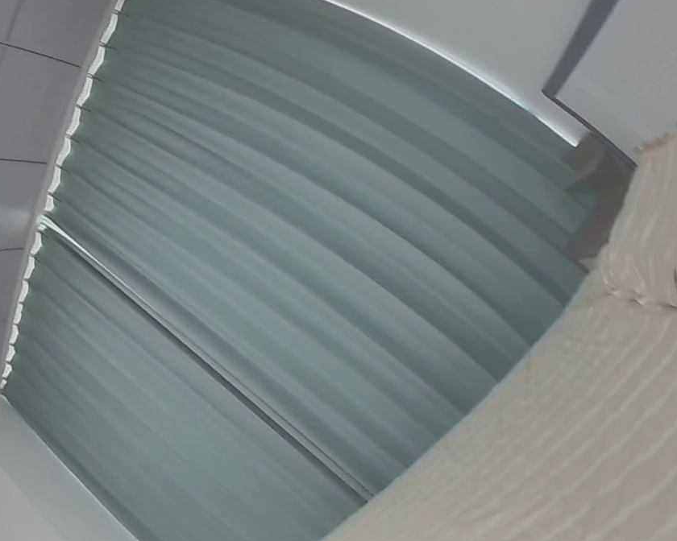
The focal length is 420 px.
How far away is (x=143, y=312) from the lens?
6.945 ft

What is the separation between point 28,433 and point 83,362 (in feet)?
3.17

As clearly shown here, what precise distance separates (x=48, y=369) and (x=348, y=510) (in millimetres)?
2208

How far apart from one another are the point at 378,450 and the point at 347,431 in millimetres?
170

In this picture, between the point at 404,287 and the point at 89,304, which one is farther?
the point at 89,304

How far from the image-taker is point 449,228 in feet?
5.79

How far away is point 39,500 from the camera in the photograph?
6.592 feet

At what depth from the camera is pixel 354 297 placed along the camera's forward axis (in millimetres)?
1860

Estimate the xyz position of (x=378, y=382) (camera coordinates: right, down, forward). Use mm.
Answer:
(188, 479, 1849)

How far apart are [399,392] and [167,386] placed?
1.26 metres

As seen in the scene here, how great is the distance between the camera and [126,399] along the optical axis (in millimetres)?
2203

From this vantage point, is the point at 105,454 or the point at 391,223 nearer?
the point at 391,223

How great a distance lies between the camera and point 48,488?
213.5 centimetres

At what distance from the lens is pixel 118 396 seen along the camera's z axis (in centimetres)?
221.8

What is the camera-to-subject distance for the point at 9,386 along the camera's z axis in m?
2.50

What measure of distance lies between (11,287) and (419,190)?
254.7 centimetres

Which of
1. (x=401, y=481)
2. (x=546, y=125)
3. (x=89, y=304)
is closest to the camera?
(x=401, y=481)

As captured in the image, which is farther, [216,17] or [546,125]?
[216,17]

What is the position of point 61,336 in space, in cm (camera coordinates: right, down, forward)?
(-177.0, 34.9, 229.3)

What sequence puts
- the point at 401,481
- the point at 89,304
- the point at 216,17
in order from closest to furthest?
the point at 401,481
the point at 216,17
the point at 89,304

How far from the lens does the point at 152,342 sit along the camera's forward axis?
83.52 inches

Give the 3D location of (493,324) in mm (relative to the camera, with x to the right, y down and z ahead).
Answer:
(633, 191, 1736)

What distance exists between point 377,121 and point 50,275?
2.10 meters
